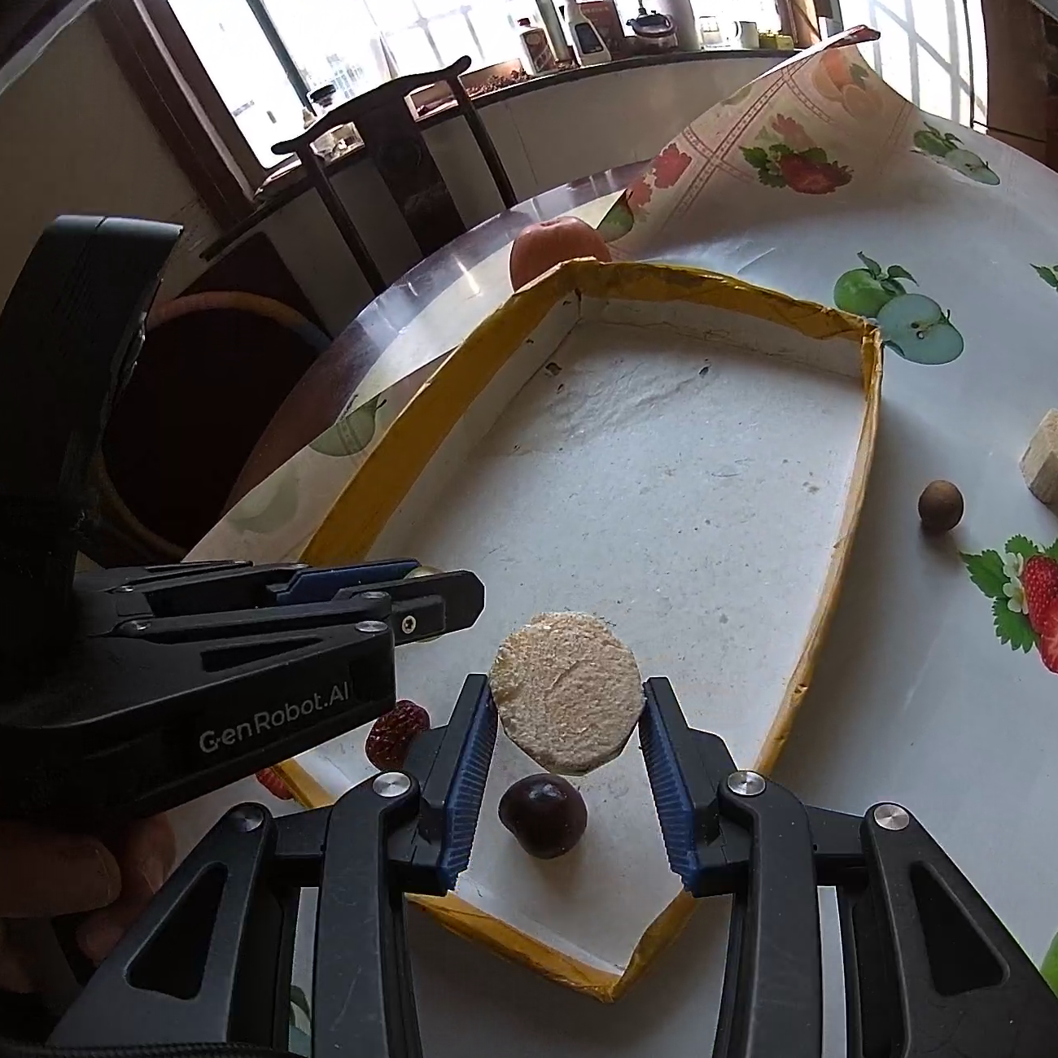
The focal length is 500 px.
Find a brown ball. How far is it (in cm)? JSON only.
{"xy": [942, 501], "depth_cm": 16.0}
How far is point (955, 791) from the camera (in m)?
0.12
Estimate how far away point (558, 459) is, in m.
0.24
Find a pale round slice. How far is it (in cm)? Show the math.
Position in the image: (566, 684)
Opposite edges: (513, 741), (620, 641)
Size in the image = √((620 - 513)² + (741 - 641)²) = 146 px
True size ≈ 3.4 cm
Depth = focal length × true size / size in the image = 500 × 3.4 / 146 = 11.6 cm
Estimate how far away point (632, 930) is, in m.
0.13
